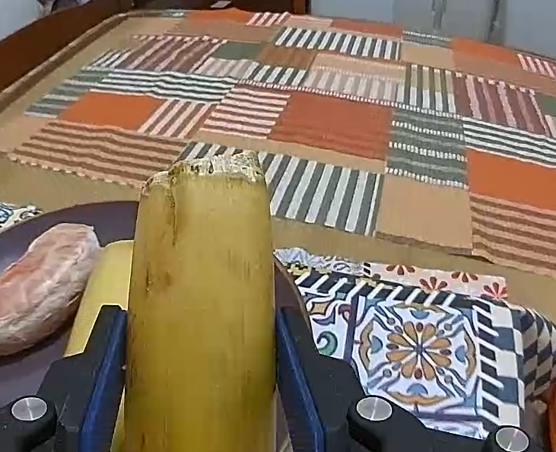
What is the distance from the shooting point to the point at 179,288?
105 mm

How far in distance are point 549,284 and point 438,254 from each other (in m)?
0.149

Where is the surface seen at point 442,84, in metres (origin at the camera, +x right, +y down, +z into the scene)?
(0.335, -0.272, 0.869)

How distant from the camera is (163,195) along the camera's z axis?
0.371 ft

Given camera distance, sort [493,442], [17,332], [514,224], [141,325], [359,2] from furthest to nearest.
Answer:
1. [359,2]
2. [514,224]
3. [17,332]
4. [141,325]
5. [493,442]

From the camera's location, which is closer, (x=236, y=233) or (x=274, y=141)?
(x=236, y=233)

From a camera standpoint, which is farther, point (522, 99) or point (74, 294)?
point (522, 99)

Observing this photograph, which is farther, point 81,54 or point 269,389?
point 81,54

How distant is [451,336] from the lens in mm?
220

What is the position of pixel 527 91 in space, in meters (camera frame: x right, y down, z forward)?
(0.545, -0.273, 0.878)

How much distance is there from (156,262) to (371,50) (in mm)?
993

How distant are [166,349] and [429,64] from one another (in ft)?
3.233

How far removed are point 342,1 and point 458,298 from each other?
1.927 meters

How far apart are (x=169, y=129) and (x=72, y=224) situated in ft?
1.679

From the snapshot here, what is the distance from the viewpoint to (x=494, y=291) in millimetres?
487

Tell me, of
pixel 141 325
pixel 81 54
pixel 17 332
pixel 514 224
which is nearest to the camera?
pixel 141 325

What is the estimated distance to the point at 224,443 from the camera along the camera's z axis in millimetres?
96

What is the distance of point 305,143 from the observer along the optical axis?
696mm

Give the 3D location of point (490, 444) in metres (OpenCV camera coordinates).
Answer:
(0.040, 0.039, 0.072)

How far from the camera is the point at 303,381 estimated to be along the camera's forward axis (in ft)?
0.300

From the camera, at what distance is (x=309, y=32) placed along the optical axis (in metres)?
1.067

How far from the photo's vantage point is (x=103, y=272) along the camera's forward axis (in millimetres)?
193

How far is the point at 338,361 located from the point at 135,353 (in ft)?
0.154
